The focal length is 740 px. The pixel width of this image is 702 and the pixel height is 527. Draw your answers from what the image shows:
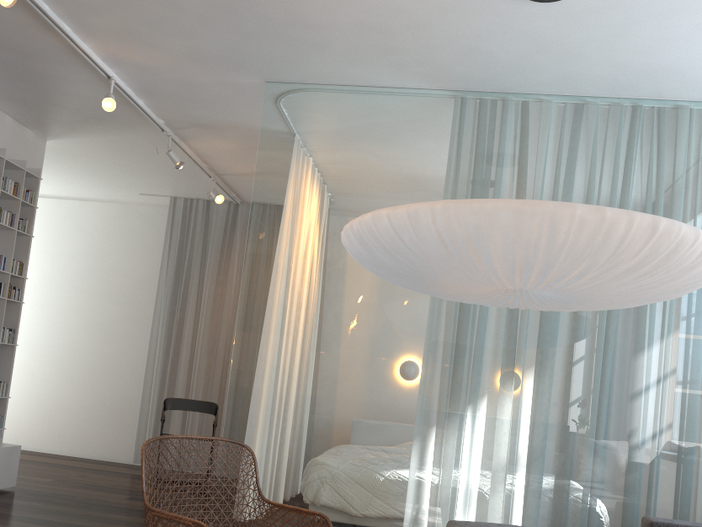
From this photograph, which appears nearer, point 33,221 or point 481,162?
point 481,162

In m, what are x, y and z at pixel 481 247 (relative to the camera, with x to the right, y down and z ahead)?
(0.42, -0.05, 2.46)

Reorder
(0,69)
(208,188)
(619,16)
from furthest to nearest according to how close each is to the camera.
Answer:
(208,188) → (0,69) → (619,16)

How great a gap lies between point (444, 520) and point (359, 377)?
2.97ft

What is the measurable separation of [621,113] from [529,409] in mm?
1721

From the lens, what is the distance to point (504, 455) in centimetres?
399

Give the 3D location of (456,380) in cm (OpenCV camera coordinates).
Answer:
(58, 65, 410)

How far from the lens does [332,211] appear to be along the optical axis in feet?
14.3

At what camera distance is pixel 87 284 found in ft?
26.1

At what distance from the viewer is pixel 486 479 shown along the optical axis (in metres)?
3.98

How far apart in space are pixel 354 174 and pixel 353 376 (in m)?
1.17

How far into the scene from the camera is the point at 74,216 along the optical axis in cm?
813

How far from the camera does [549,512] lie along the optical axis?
12.8 ft

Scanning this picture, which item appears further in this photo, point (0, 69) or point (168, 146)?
point (168, 146)

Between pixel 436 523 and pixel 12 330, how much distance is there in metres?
3.52

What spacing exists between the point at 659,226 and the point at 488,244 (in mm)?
517

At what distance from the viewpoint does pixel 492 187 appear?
14.0 feet

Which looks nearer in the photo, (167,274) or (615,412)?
(615,412)

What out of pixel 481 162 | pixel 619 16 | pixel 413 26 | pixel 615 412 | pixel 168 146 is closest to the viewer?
pixel 619 16

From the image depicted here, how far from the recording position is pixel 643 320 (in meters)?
4.04

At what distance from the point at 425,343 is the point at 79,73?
8.98 feet

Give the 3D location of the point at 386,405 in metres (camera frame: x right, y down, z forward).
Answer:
(0.20, 0.79, 4.12)

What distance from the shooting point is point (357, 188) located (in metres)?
4.37
